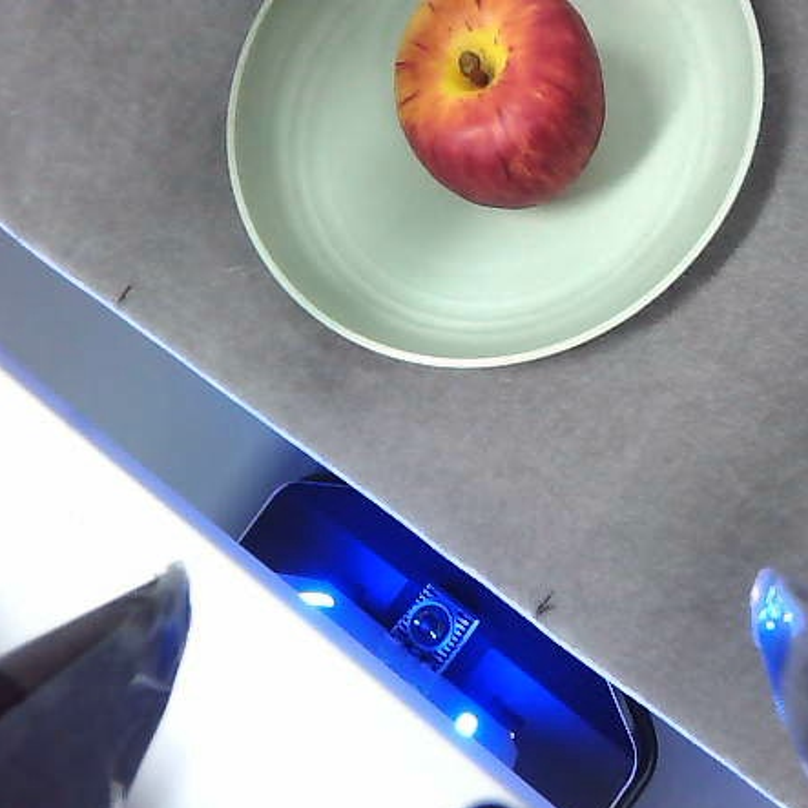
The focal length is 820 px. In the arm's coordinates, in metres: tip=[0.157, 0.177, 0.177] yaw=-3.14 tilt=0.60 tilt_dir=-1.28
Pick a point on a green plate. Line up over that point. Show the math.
Green plate: at (433, 278)
Going straight down, the gripper lands at: (560, 598)
Gap right in the picture: about -0.048 m
Gap up in the picture: about 0.122 m
Picture right, in the arm's axes = (cos(yaw), sin(yaw)) = (cos(-3.14), sin(-3.14)) = (-1.000, -0.002)
Picture up, in the arm's axes = (-sin(yaw), cos(yaw)) = (0.002, -1.000)
Move = gap right * picture right + gap up * picture up = -0.048 * (-1.000, -0.002) + 0.122 * (0.002, -1.000) = (0.048, -0.122) m
Goal = tip + move = (0.157, 0.177) + (0.048, -0.122) = (0.205, 0.055) m
Distance to move = sqrt(0.048^2 + (-0.122)^2) = 0.131 m
Lined up before the move (within 0.02 m)? 0.131 >= 0.02, so no
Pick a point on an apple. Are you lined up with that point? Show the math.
Apple: at (497, 77)
Going straight down, the gripper lands at: (560, 598)
Gap right in the picture: about -0.013 m
Gap up in the picture: about 0.158 m
Picture right, in the arm's axes = (cos(yaw), sin(yaw)) = (cos(-3.14), sin(-3.14)) = (-1.000, -0.002)
Picture up, in the arm's axes = (-sin(yaw), cos(yaw)) = (0.002, -1.000)
Move = gap right * picture right + gap up * picture up = -0.013 * (-1.000, -0.002) + 0.158 * (0.002, -1.000) = (0.013, -0.158) m
Goal = tip + move = (0.157, 0.177) + (0.013, -0.158) = (0.170, 0.019) m
Distance to move = sqrt(0.013^2 + (-0.158)^2) = 0.159 m
Lined up (within 0.02 m)? 0.159 >= 0.02, so no
